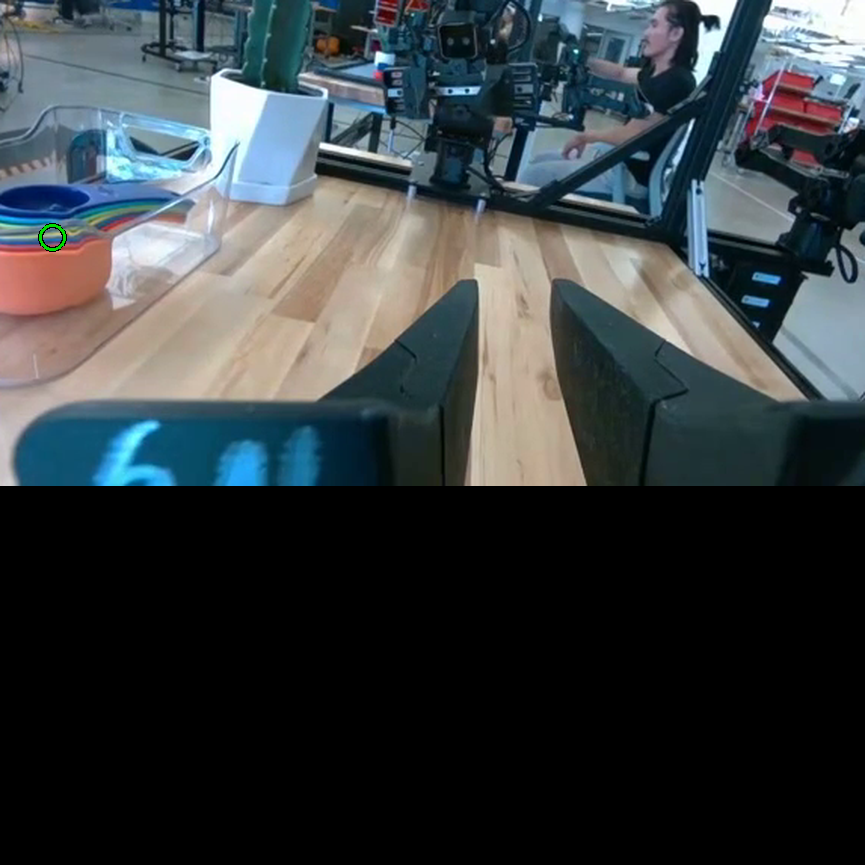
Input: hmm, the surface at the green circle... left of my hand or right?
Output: left
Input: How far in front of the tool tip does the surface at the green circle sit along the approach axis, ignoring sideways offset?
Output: 19.6 cm
